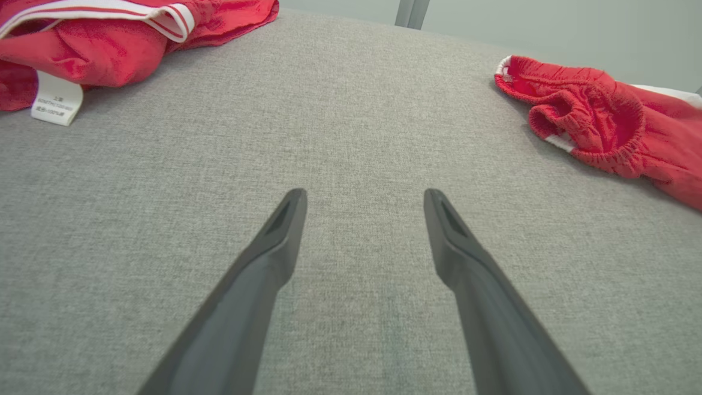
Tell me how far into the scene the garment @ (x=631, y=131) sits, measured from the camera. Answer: 8in
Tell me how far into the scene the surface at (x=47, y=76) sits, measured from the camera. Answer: 6in
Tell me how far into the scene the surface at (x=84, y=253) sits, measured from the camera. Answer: 5in
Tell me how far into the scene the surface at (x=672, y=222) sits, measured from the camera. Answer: 8in
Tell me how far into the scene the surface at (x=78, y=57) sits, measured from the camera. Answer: 7in
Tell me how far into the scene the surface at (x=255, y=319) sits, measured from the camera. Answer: 3in
